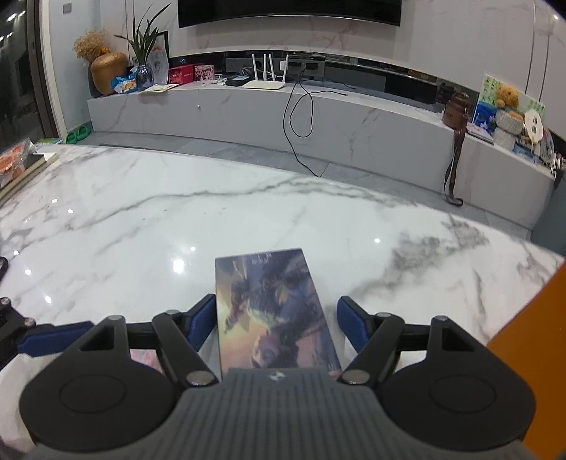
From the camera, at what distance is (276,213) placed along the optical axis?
23.8 centimetres

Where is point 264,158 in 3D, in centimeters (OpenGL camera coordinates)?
(-7.0, 37.2, -120.6)

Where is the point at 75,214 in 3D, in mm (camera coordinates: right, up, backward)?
(-234, 27, -238)

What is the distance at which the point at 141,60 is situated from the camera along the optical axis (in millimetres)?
1256

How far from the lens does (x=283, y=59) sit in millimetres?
1123

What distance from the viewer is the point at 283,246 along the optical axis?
207 mm

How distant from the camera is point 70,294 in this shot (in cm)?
16.1

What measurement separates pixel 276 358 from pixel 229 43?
1.617 metres

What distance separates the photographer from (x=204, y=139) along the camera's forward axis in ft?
4.531

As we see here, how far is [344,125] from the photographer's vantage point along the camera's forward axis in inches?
41.05

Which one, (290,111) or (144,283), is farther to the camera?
(290,111)

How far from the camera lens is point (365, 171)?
1.138 m

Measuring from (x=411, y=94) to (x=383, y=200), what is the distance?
120.1 centimetres

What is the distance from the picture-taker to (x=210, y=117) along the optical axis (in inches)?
49.98

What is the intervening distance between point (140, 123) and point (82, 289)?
5.632 ft

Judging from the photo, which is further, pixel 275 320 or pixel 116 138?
pixel 116 138

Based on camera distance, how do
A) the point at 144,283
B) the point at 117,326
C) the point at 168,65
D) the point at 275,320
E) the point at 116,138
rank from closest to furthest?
the point at 117,326 < the point at 275,320 < the point at 144,283 < the point at 168,65 < the point at 116,138

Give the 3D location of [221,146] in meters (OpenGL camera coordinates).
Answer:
(-0.303, 0.476, -1.309)

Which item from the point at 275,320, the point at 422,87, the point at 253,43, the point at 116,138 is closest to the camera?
the point at 275,320

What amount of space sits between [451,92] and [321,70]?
67.3cm

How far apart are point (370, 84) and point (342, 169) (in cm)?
50.2

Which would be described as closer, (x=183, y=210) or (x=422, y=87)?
(x=183, y=210)

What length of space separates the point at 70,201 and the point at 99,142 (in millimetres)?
1794
